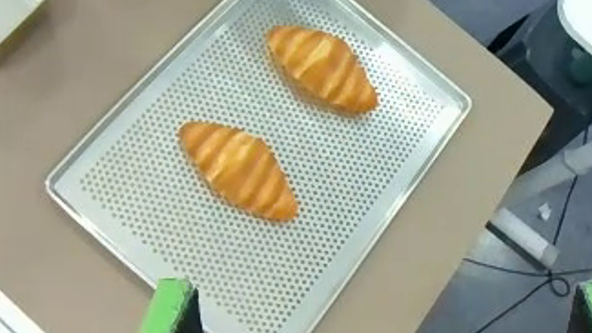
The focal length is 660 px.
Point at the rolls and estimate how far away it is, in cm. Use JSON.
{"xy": [237, 170], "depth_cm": 64.9}
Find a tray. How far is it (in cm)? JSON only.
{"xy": [354, 199], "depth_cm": 72.6}
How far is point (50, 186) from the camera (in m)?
0.609
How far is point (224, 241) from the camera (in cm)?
66.2
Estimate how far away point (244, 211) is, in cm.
68.0
